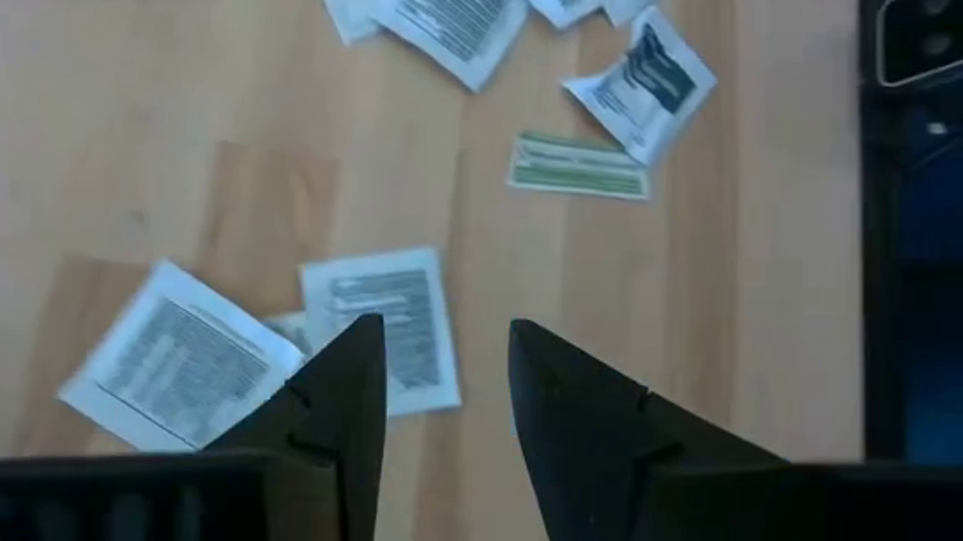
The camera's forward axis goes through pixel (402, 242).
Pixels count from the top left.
If the camera's axes are x forward, y right, z down, what are the coordinates of the white packet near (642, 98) relative to the camera, in centimeters? Answer: (23.5, 9.9, -5.9)
Assuming the axes x forward, y right, z down, what is the location of the green-and-white strip in centimeters relative to the camera? Answer: (22.5, 6.2, -3.0)
